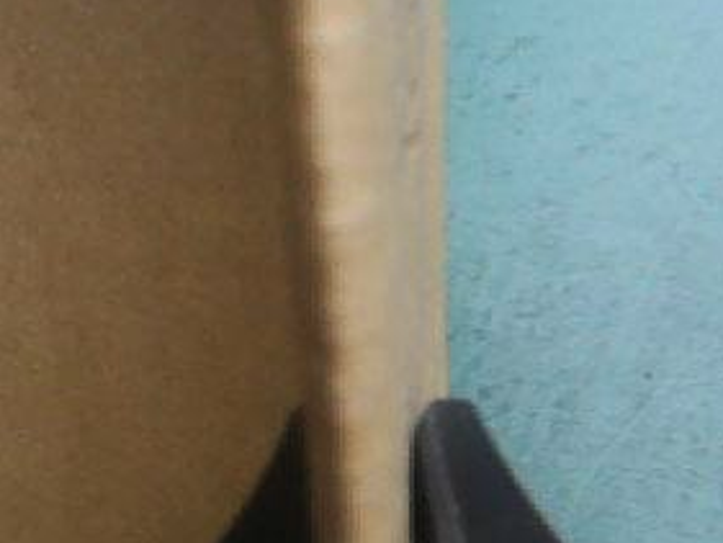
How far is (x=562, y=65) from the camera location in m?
0.440

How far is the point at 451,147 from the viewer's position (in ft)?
1.424

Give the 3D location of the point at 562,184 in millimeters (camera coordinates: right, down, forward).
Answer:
(68, -30, 428)

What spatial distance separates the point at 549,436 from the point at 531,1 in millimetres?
153

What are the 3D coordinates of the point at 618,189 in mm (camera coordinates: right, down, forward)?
(87, -28, 426)

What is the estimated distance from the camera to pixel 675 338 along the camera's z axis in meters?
0.412

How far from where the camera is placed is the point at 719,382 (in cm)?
40.8

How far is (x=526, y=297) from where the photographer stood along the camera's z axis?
41.9cm

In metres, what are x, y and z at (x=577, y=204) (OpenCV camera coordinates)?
(0.073, -0.023, 0.426)

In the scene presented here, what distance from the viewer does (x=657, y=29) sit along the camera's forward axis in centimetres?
44.1

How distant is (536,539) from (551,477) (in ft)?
1.030

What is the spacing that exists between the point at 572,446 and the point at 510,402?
0.076 feet

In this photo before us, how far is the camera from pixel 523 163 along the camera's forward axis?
431 millimetres

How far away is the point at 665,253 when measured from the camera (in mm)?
420

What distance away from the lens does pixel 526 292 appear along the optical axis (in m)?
0.419

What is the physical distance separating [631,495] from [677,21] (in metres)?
0.164
